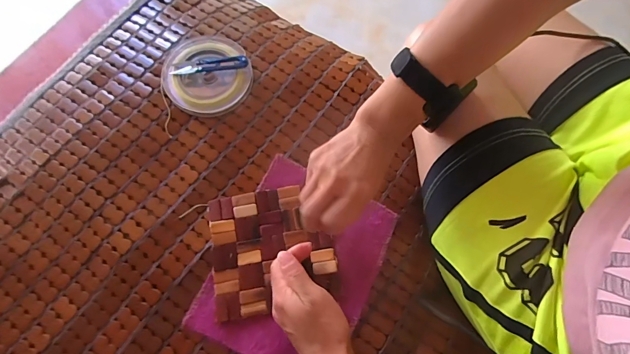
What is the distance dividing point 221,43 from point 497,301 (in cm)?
46.0

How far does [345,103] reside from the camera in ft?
1.548

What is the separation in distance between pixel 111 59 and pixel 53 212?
0.222m

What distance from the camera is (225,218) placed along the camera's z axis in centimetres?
41.3

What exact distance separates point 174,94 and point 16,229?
0.245 m

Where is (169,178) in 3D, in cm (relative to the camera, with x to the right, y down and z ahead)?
(-18.2, 0.2, 43.6)

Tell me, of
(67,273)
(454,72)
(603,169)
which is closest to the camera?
(454,72)

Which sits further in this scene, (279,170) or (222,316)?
(279,170)

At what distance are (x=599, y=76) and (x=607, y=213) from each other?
216mm

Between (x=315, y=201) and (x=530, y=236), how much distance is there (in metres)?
0.212

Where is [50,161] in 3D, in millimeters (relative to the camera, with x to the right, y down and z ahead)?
(-333, -20, 437)

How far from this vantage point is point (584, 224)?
30.2 cm

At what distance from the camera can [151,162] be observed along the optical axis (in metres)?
0.441

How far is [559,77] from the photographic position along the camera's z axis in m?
0.423

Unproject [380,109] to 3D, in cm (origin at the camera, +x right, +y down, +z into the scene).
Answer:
(6.5, -6.6, 34.3)

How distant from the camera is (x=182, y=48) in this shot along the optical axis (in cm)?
48.1

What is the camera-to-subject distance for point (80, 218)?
0.413 m

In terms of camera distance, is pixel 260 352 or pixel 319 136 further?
pixel 319 136

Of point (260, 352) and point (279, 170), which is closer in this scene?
point (260, 352)

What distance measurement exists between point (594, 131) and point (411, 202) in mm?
219

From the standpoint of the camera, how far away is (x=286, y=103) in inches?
18.58

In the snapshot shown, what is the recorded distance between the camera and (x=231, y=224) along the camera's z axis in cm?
41.2

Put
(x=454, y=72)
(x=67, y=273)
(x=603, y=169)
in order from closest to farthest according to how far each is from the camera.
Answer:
1. (x=454, y=72)
2. (x=603, y=169)
3. (x=67, y=273)
